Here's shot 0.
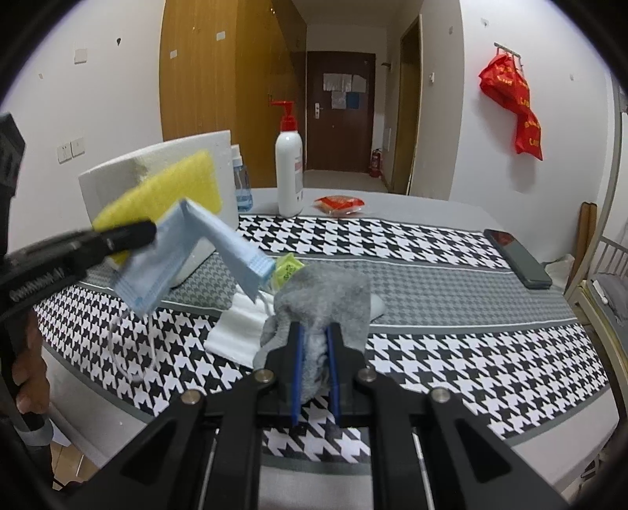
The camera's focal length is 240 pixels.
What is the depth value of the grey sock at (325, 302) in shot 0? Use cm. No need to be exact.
13 centimetres
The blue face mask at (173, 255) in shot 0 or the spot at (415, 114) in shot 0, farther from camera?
The spot at (415, 114) in shot 0
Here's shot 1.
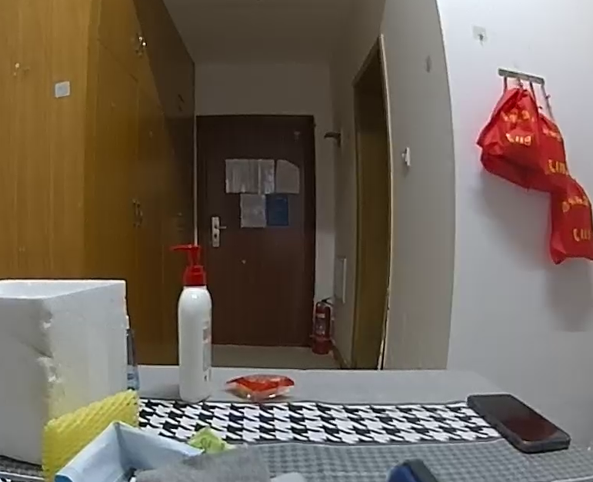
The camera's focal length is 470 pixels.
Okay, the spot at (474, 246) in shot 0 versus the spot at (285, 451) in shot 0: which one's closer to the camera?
The spot at (285, 451) in shot 0
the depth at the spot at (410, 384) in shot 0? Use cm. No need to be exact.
17 centimetres
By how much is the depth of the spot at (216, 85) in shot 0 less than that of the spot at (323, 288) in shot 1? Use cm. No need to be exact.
314 centimetres
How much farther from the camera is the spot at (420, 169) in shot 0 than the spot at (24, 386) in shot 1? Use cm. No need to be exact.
135 centimetres
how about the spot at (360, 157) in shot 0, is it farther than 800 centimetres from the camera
No
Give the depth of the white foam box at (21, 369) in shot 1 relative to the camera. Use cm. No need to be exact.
35 centimetres
